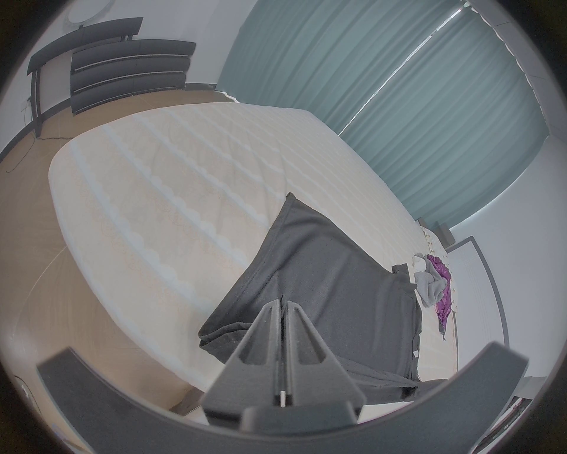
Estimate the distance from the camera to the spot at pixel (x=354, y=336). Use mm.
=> That's 225 millimetres.
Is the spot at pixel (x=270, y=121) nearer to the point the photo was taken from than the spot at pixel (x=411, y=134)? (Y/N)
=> Y
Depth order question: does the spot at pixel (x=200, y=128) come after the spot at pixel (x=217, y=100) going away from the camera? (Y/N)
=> N
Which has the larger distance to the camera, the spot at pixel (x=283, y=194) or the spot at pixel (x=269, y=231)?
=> The spot at pixel (x=283, y=194) is the more distant one.
